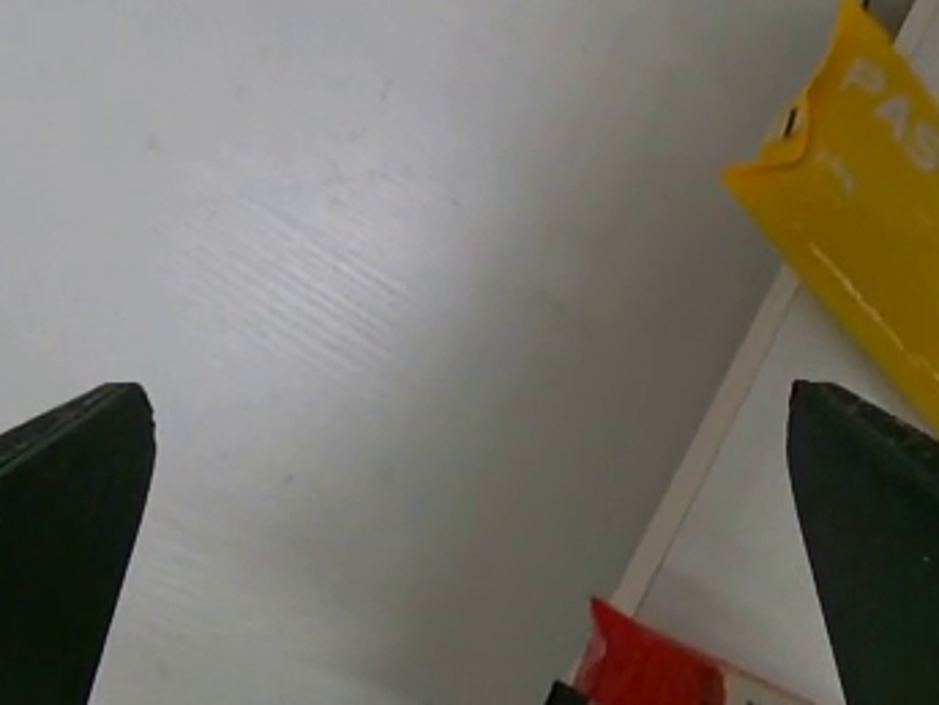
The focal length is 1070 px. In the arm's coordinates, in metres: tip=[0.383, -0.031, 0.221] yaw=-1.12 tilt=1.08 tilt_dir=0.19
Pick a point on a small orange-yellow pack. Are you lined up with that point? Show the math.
Small orange-yellow pack: at (869, 192)
Spot straight below the gripper: (198, 421)
Gap right in the image ≈ 0.195 m
Gap up in the image ≈ 0.071 m
Image right, in the arm's axes = (cos(yaw), sin(yaw)) = (cos(-1.12), sin(-1.12)) = (0.436, -0.900)
Image up, in the arm's axes = (-sin(yaw), cos(yaw)) = (0.900, 0.436)
Move = gap right × image right + gap up × image up = 0.195 × (0.436, -0.900) + 0.071 × (0.900, 0.436) = (0.149, -0.145) m
Target = tip + move = (0.383, -0.031) + (0.149, -0.145) = (0.532, -0.176) m
Length of the move = √(0.149² + (-0.145)²) = 0.208 m
Lined up (within 0.02 m)? 0.208 ≥ 0.02, so no
